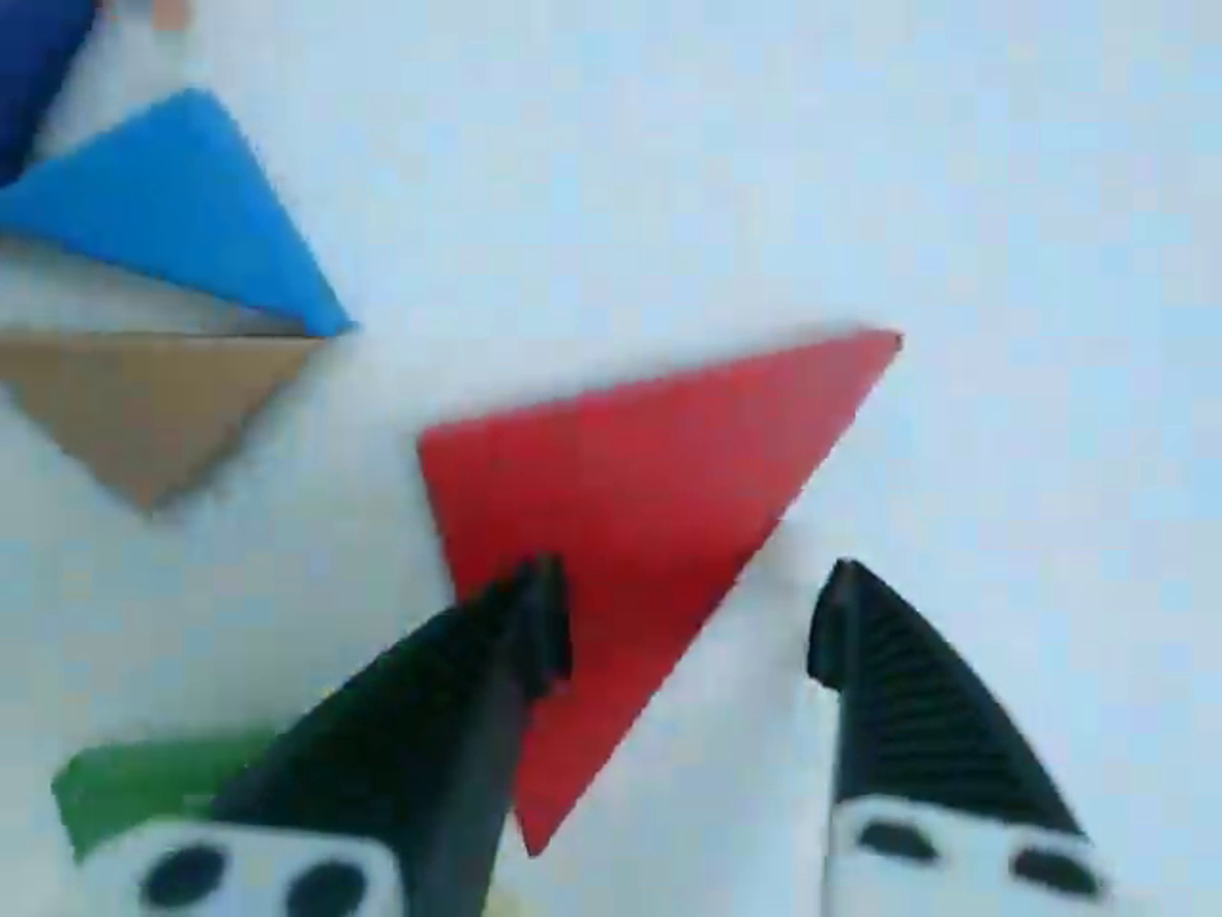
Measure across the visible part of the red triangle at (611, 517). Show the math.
Physical size: about 4.6 cm
Endpoints: (473, 418), (723, 598)
Apparent size = sqrt((723 - 473)^2 + (598 - 418)^2) = 308 px
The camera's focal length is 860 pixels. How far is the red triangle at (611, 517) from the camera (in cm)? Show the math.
Distance = focal length * physical size / apparent size = 860 * 4.6 / 308 = 12.8 cm
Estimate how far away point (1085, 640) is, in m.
0.13
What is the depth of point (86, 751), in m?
0.13
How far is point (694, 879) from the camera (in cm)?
14.1
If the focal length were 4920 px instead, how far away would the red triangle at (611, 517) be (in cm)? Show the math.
Distance = focal length * physical size / apparent size = 4920 * 4.6 / 308 = 73.5 cm
